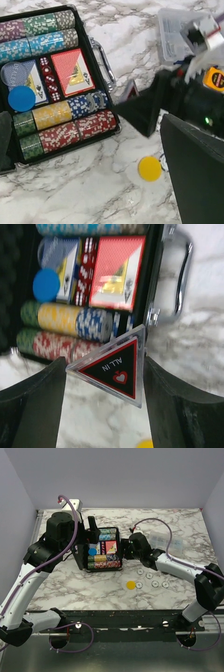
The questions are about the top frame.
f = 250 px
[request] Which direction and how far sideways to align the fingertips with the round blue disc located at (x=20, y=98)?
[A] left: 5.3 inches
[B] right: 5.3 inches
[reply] A
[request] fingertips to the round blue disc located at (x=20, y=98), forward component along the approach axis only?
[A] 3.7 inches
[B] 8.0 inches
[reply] B
